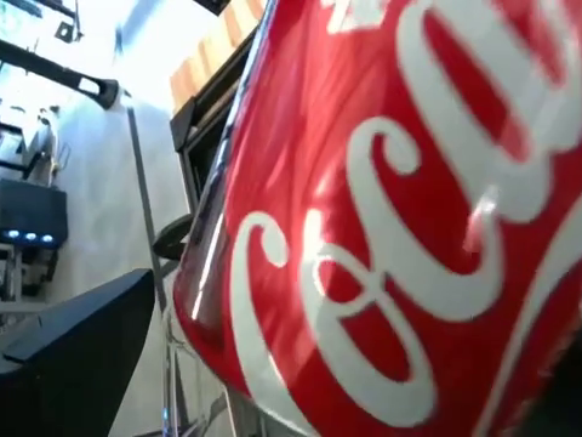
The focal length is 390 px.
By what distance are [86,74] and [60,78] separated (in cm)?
21.5

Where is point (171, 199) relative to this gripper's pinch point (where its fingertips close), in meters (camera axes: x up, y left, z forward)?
(0.126, 0.676, 2.059)

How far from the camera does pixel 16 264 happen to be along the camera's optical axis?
10.017 ft

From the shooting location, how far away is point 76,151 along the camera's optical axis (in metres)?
3.291

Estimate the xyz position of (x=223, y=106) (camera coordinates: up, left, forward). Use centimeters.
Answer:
(15.1, 9.1, 52.4)

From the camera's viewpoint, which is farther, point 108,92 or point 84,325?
point 108,92

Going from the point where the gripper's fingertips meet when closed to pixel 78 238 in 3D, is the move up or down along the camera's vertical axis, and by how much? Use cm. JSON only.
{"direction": "down", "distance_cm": 13.6}

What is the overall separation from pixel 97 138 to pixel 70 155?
0.542 meters

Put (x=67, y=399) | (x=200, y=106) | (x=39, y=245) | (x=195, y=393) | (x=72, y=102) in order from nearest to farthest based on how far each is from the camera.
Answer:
(x=67, y=399)
(x=200, y=106)
(x=195, y=393)
(x=39, y=245)
(x=72, y=102)

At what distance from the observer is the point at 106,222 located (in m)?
2.666

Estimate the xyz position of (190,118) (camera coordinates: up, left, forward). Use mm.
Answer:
(144, 145, 559)

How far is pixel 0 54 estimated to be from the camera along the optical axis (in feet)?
8.141

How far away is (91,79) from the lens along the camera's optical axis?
294.7 cm

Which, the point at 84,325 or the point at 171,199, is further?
the point at 171,199

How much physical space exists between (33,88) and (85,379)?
4.995 metres

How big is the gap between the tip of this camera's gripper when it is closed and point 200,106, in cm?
49.7

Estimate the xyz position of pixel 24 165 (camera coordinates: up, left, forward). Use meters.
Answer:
(0.541, 2.723, 3.801)

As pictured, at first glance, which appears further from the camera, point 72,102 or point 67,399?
point 72,102

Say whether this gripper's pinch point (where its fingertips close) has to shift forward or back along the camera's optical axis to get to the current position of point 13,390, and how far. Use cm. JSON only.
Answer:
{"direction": "back", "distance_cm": 5.7}

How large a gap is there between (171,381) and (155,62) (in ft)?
6.680

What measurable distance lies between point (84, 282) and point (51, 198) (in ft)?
3.075

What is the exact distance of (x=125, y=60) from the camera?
9.754ft

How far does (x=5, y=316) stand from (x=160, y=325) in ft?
6.096

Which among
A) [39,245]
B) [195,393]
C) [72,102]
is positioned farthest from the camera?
[72,102]

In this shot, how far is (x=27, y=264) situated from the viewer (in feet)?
10.377

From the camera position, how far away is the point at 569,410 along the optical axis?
0.071 metres

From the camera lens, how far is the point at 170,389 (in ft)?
6.051
